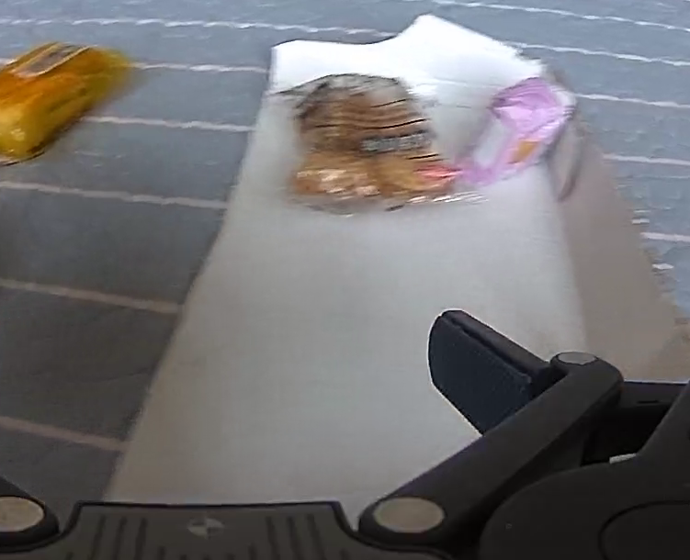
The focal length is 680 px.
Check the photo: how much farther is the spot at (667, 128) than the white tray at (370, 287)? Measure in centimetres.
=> 10.8
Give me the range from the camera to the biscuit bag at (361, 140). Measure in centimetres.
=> 29.3
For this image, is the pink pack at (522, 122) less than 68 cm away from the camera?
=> Yes
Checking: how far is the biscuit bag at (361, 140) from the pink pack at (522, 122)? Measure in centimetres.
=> 7.9
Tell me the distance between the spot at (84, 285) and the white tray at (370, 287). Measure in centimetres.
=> 11.5
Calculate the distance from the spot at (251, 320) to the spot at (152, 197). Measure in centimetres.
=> 8.9
